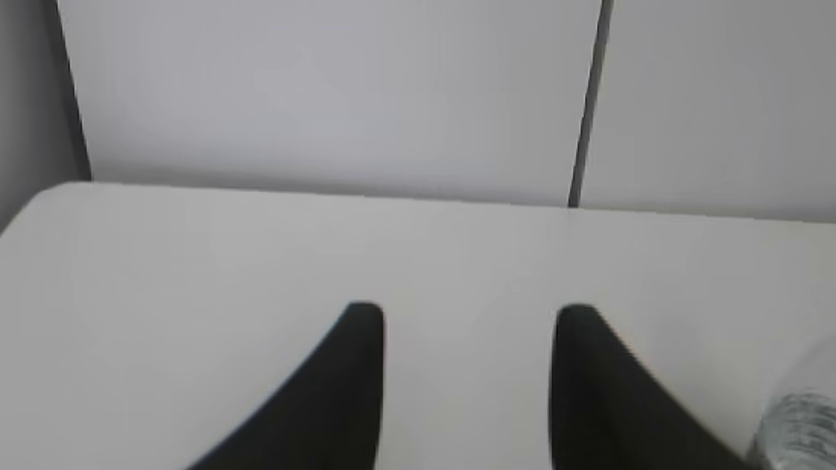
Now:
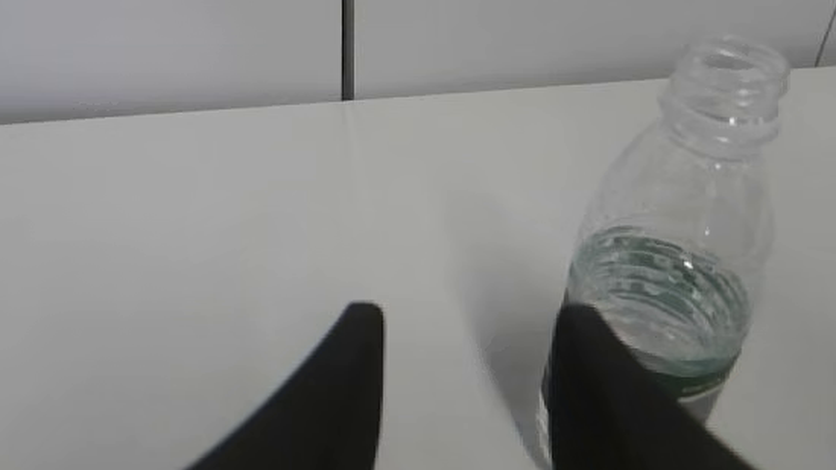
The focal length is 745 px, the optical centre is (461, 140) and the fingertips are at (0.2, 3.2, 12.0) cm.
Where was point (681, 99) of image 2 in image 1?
out of view
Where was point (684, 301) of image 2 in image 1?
out of view
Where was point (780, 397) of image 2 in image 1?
out of view
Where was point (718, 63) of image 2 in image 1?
out of view
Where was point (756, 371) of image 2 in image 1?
out of view
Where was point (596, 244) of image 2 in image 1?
[785, 404]
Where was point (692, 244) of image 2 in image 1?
out of view
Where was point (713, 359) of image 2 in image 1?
out of view
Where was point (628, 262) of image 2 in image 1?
[811, 423]
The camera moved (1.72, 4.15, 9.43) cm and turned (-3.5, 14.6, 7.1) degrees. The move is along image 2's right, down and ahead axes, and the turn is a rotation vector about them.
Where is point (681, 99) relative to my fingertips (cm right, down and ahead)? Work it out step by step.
Match in image 1: out of view, so can't triangulate
Depth by eye ≈ 20.6 cm
Right of the camera = (x - centre x) × depth / focal length = (681 - 461) × 20.6 / 745 = 6.1 cm
Down from the camera = (y - centre y) × depth / focal length = (99 - 140) × 20.6 / 745 = -1.1 cm
From the fingertips = (right, down, depth) - fingertips = (6.1, -1.1, 20.6) - (0.2, 3.2, 12.0) = (5.9, -4.3, 8.6) cm
If I closed now, would that point be between the fingertips? no
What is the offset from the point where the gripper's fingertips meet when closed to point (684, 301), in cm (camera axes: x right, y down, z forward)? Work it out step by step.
Match in image 1: out of view, so can't triangulate
Depth by eye ≈ 22.6 cm
Right of the camera = (x - centre x) × depth / focal length = (684 - 461) × 22.6 / 745 = 6.8 cm
Down from the camera = (y - centre y) × depth / focal length = (301 - 140) × 22.6 / 745 = 4.9 cm
From the fingertips = (right, down, depth) - fingertips = (6.8, 4.9, 22.6) - (0.2, 3.2, 12.0) = (6.6, 1.7, 10.6) cm
If I closed now, would that point be between the fingertips? no
